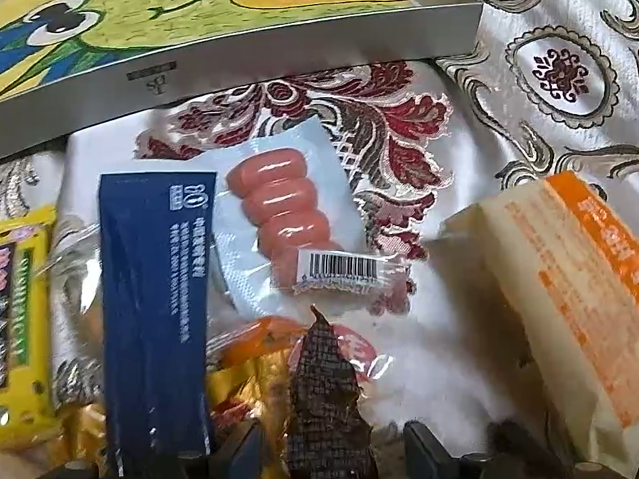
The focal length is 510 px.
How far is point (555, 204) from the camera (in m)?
0.174
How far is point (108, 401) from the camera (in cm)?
13.9
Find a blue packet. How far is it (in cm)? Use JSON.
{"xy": [154, 310], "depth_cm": 15.2}
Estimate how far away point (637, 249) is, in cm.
15.5
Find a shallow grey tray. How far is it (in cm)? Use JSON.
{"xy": [167, 77], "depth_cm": 21.0}
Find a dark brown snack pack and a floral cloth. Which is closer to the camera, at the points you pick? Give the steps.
Dark brown snack pack: at (326, 411), depth: about 14.8 cm
Floral cloth: at (633, 73), depth: about 23.1 cm
Depths: 14.8 < 23.1
Closer to the camera: dark brown snack pack
